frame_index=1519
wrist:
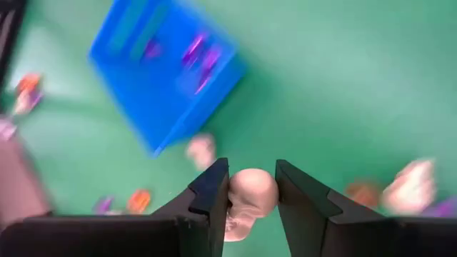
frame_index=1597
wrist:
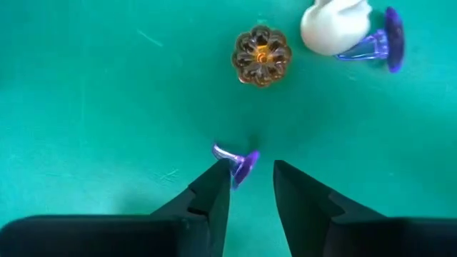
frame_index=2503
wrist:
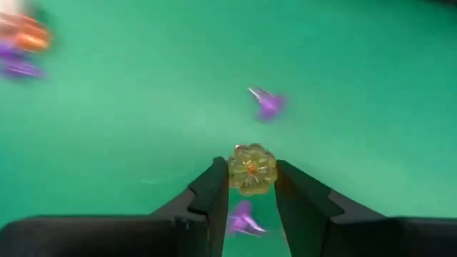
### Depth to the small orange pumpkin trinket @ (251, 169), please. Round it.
10 centimetres

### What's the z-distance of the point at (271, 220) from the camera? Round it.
13 centimetres

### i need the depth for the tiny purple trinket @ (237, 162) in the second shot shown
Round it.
11 centimetres

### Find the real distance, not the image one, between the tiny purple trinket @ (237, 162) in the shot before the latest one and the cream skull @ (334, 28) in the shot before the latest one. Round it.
7 centimetres

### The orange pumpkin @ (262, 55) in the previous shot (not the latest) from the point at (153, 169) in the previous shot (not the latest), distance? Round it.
7 centimetres

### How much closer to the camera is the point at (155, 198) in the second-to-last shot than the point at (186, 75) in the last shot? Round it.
3 centimetres

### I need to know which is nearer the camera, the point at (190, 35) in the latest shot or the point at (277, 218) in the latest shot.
the point at (277, 218) in the latest shot

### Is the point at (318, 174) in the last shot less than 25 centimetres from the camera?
yes

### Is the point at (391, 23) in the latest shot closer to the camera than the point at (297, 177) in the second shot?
no

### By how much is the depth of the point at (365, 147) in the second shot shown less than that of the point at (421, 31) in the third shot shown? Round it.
4 centimetres

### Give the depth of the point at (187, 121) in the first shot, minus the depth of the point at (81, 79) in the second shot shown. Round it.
9 centimetres

